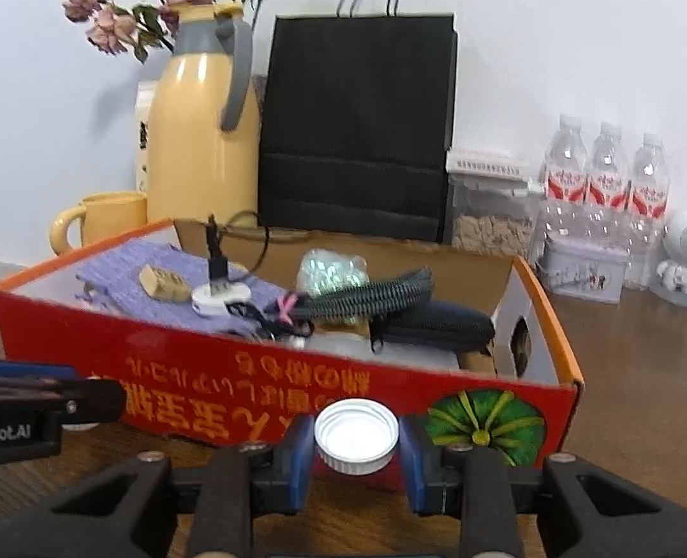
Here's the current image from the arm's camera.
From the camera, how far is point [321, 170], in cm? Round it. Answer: 62 cm
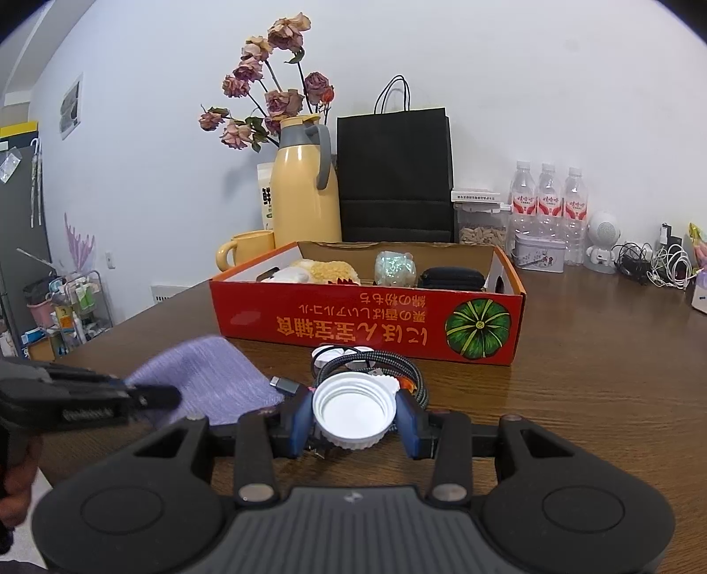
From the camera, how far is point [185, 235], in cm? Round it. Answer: 108 cm
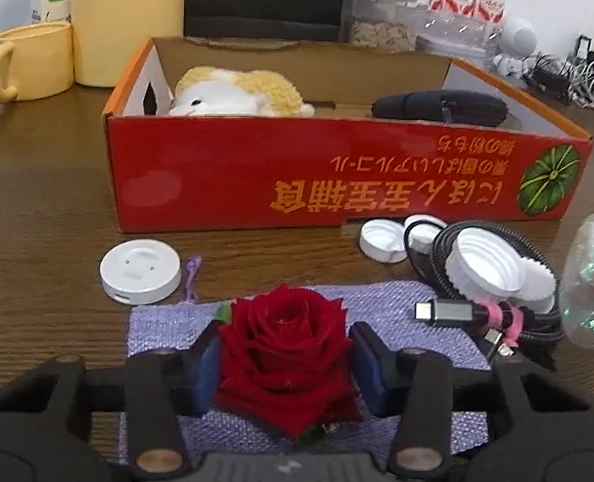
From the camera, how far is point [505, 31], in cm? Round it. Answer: 68 cm
